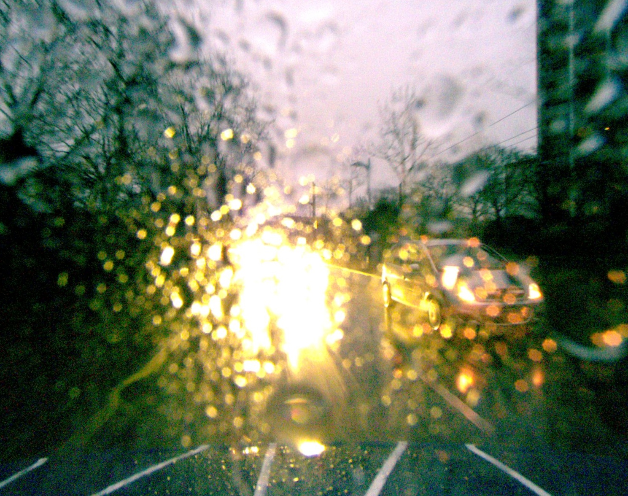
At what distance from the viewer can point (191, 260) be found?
1989 cm

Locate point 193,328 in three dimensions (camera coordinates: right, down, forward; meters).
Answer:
(-2.45, 1.62, 7.53)

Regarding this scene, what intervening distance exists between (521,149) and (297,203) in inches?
1112

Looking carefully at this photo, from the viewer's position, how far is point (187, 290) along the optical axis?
12.2 meters

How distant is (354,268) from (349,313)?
13.5m

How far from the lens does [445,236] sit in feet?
189

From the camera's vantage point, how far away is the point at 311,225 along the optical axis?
47.3 m

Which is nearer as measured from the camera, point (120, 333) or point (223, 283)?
point (120, 333)

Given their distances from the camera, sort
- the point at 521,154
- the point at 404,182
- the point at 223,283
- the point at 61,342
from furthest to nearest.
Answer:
1. the point at 521,154
2. the point at 404,182
3. the point at 223,283
4. the point at 61,342

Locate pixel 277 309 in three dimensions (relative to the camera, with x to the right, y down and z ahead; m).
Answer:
(-1.46, 2.38, 14.83)

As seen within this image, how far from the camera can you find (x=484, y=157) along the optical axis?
28333mm

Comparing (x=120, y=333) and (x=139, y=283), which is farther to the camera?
(x=139, y=283)

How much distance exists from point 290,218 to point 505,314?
56.1 meters

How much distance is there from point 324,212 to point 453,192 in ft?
83.8

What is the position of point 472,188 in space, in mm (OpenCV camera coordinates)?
(16725, -6377, 43287)

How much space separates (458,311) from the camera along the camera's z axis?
276 inches

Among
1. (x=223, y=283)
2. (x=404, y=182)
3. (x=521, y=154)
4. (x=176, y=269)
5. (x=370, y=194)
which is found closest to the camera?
(x=176, y=269)

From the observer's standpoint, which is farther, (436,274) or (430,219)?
(430,219)

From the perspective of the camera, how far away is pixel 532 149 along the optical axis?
145 ft

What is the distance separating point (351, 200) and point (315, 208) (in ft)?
49.3

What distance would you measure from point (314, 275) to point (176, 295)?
66.7 feet

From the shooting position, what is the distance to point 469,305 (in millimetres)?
6969

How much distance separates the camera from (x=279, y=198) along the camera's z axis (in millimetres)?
41544
